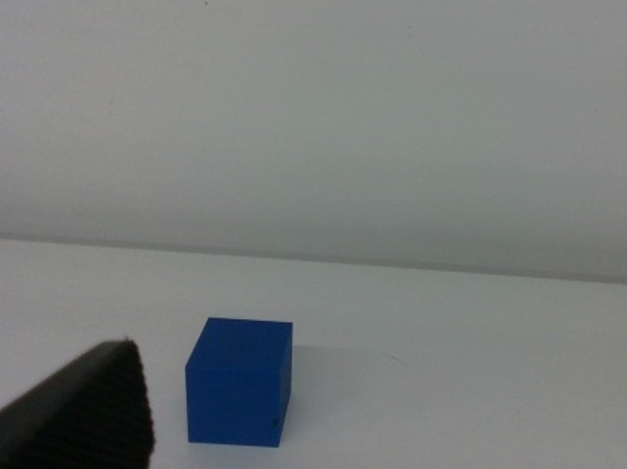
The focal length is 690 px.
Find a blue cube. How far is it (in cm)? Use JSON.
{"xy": [240, 381], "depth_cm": 36.9}
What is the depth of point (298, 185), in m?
0.639
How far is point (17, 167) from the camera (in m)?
0.630
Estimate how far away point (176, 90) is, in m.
0.603
